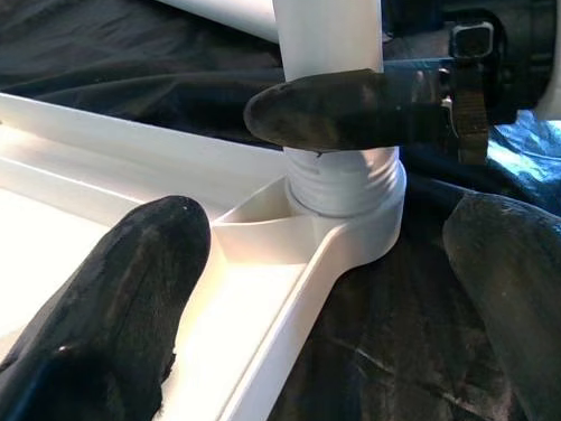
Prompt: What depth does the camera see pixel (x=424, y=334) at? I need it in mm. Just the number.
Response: 180

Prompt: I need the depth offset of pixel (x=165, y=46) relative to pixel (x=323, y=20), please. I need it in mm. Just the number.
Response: 240

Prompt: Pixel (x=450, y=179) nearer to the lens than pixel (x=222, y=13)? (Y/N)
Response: Y.

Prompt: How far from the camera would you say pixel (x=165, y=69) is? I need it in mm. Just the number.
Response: 347

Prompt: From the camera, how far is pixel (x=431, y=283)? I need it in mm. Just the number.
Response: 191

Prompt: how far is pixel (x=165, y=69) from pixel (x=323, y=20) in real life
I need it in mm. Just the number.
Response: 239

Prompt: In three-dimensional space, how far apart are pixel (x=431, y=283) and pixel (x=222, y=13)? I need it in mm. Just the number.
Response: 269

